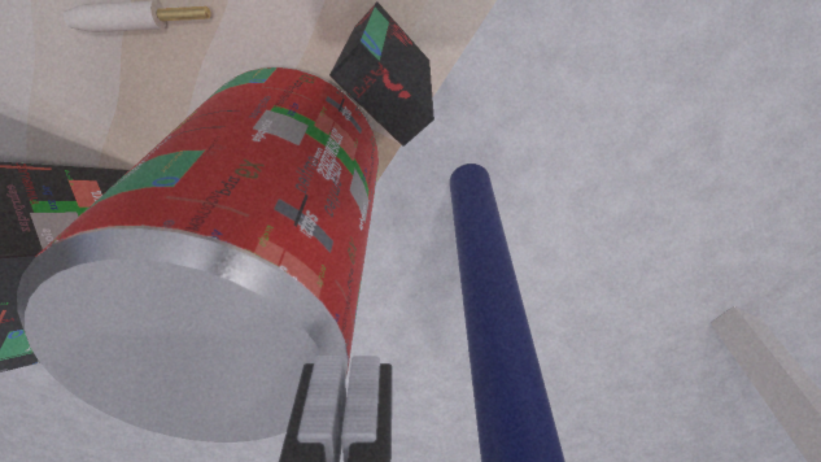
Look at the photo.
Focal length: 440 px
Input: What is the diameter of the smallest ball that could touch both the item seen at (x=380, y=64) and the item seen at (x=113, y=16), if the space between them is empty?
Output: about 5.0 cm
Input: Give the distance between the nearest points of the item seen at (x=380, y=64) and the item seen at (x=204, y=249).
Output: about 2.0 cm
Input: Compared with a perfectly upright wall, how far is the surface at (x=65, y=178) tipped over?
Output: about 0 degrees
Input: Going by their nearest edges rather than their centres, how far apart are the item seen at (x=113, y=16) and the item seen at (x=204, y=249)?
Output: about 2.0 cm
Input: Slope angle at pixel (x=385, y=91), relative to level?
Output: about 0 degrees
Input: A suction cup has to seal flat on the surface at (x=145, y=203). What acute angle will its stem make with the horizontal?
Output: about 0 degrees
